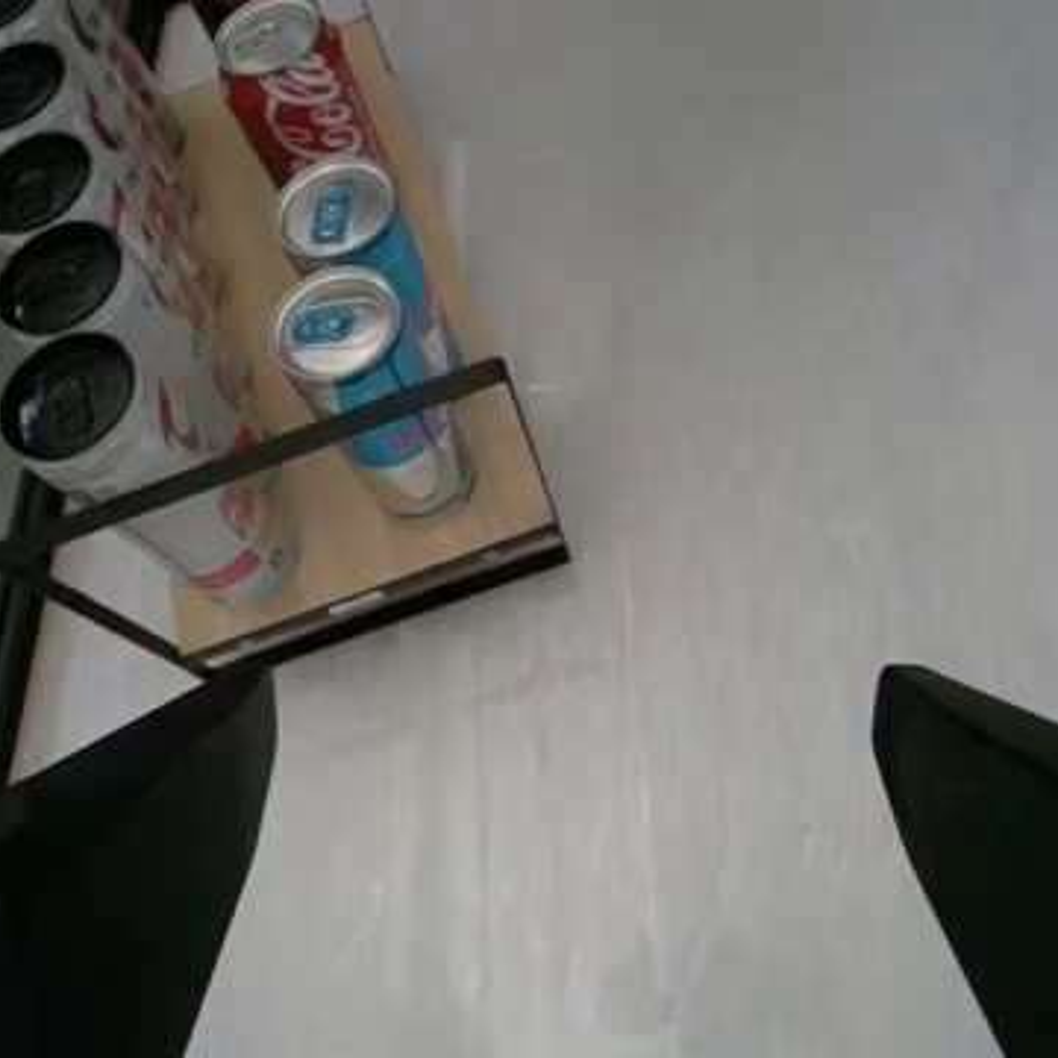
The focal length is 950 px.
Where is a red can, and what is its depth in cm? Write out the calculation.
Position in the image: (298, 101)
Opposite edges: (237, 110), (350, 68)
Span in pixels = √((350 − 237)² + (110 − 68)²) = 121 px
Real span ≈ 5.9 cm
Depth = focal length × real span / span in pixels = 950 × 5.9 / 121 = 46.3 cm
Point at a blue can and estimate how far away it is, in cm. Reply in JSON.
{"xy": [342, 224], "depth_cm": 38.2}
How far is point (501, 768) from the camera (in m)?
0.457
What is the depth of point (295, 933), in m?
0.446
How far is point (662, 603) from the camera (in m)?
0.473
